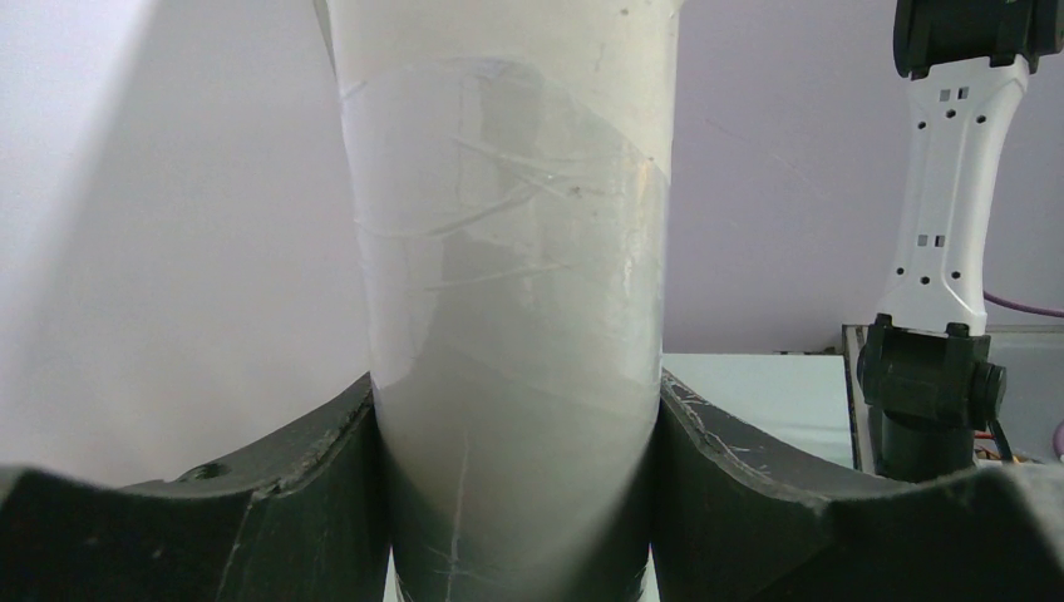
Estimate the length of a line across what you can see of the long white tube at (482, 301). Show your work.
True size ≈ 5.0 cm
Edge pixels: (369, 301), (660, 301)
Apparent size = 660 - 369 = 291 px
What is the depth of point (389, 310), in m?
0.088
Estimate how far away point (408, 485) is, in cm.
9.7
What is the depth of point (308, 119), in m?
0.844
